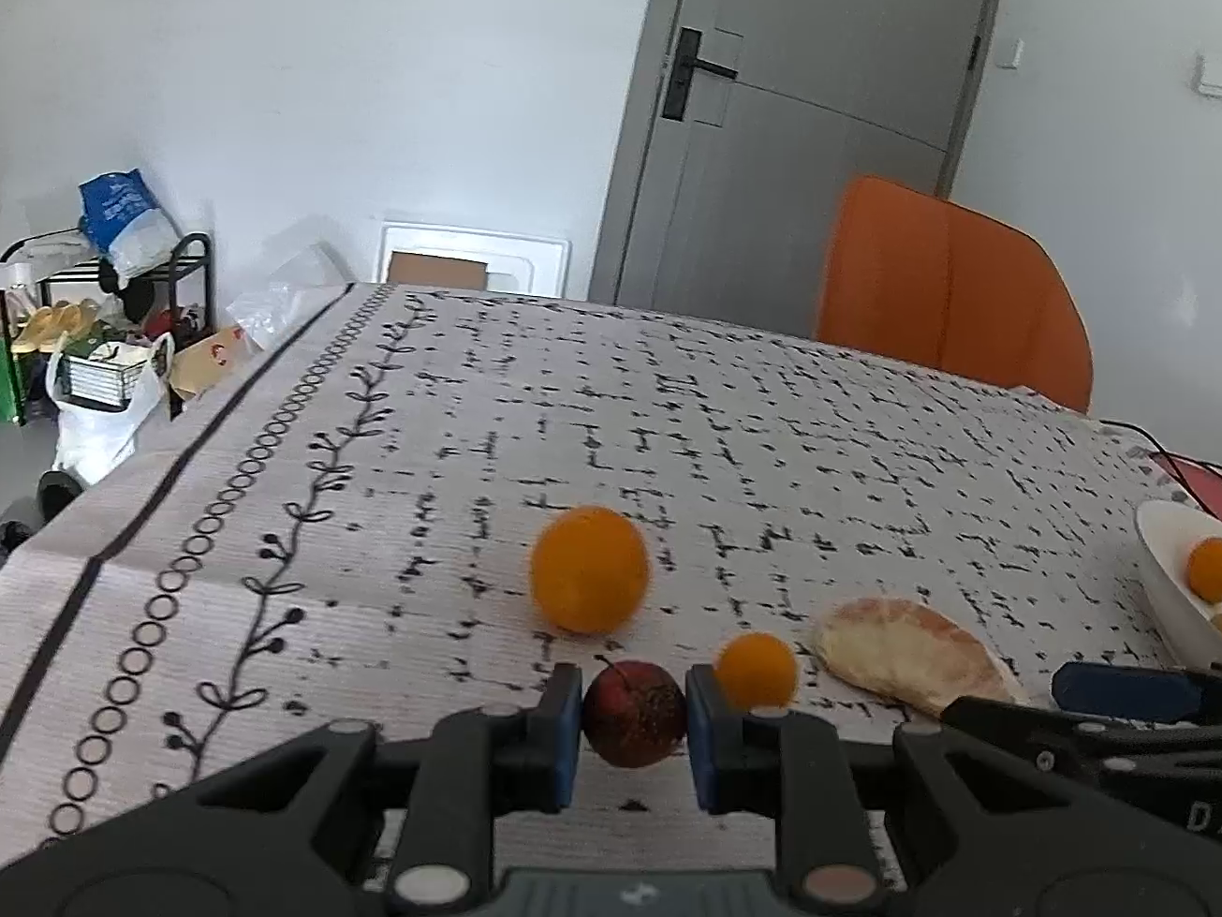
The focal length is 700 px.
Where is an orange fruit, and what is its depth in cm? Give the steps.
Location: (589, 560)
Edges: (589, 507), (589, 634)
Span in pixels = 634 - 507 = 127 px
Actual span ≈ 3.8 cm
Distance = focal length × actual span / span in pixels = 700 × 3.8 / 127 = 20.9 cm
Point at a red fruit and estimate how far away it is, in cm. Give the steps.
Location: (636, 703)
Edges: (633, 661), (633, 767)
Span in pixels = 767 - 661 = 106 px
Actual span ≈ 2.1 cm
Distance = focal length × actual span / span in pixels = 700 × 2.1 / 106 = 13.9 cm
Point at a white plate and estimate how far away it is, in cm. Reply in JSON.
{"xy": [1167, 526], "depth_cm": 32.7}
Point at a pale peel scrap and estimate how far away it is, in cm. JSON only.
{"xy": [896, 649], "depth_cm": 21.8}
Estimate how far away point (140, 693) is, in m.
0.149
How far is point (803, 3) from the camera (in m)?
1.318
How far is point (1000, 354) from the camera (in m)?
0.849
